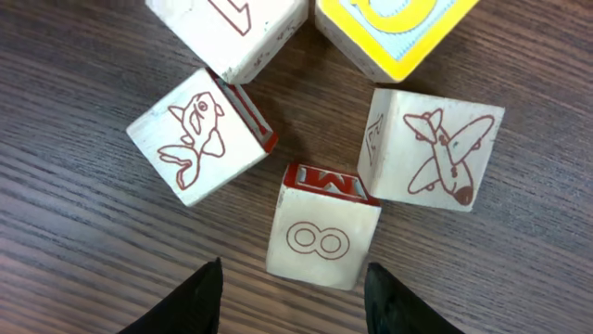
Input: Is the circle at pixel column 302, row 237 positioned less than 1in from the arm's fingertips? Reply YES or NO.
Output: YES
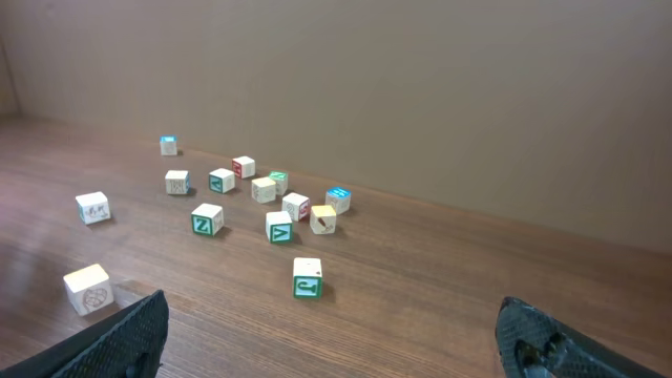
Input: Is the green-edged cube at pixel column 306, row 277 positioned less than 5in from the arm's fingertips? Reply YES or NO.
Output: NO
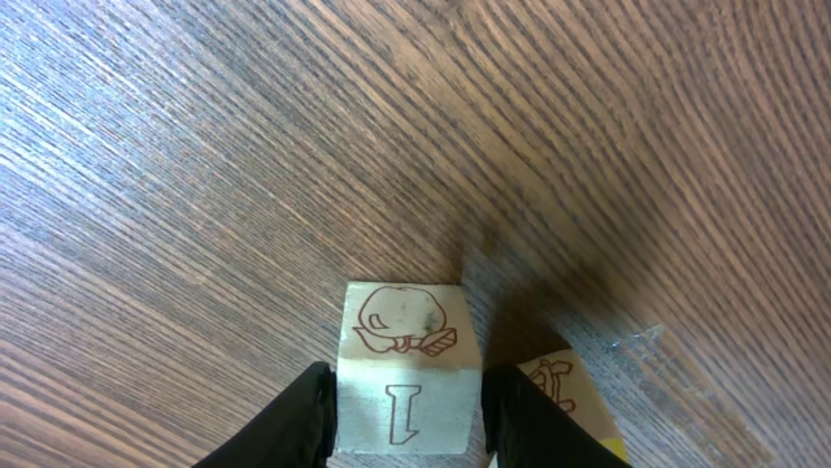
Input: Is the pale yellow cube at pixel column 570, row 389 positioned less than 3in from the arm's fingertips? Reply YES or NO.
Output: YES
